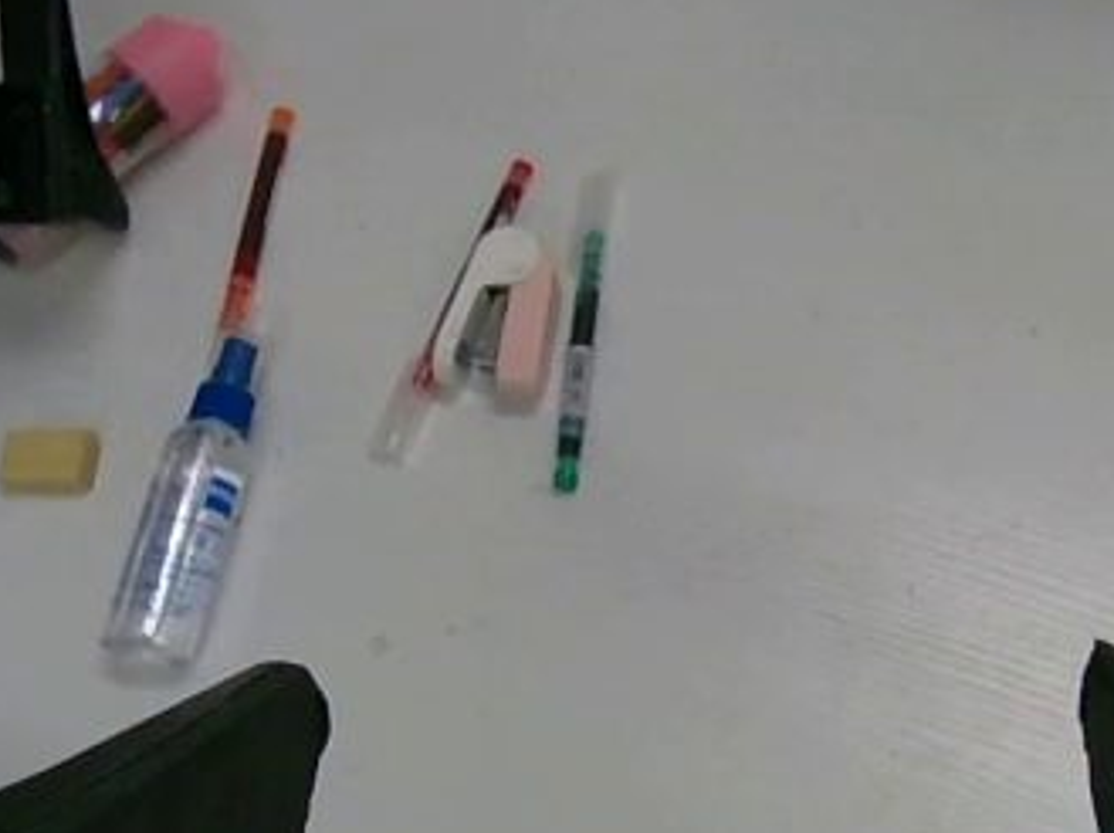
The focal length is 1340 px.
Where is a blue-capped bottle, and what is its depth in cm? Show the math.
Position in the image: (191, 509)
Opposite edges: (144, 665), (247, 342)
Size in pixels = sqrt((247 - 144)^2 + (665 - 342)^2) = 339 px
True size ≈ 12.8 cm
Distance = focal length * true size / size in pixels = 1340 * 12.8 / 339 = 50.6 cm
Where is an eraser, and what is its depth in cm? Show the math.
Position in the image: (42, 458)
Opposite edges: (1, 460), (96, 460)
Size in pixels = 96 - 1 = 95 px
True size ≈ 3.8 cm
Distance = focal length * true size / size in pixels = 1340 * 3.8 / 95 = 53.6 cm
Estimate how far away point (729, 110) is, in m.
0.574
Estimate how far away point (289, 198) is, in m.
0.564
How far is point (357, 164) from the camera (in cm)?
57.0
